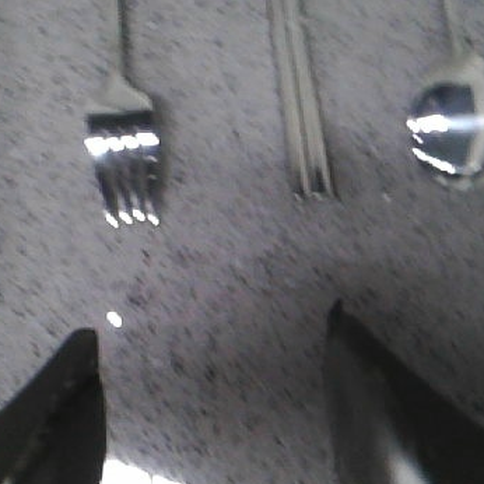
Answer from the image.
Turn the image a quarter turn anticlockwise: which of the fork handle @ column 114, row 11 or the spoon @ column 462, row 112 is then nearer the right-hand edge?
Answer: the spoon
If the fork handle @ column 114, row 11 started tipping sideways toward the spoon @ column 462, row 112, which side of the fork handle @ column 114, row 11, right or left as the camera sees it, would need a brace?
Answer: right
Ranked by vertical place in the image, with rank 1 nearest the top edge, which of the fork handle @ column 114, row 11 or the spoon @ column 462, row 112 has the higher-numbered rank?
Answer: the spoon
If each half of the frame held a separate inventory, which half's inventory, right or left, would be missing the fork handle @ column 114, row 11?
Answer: right
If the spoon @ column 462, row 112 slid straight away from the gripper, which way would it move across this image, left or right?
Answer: right
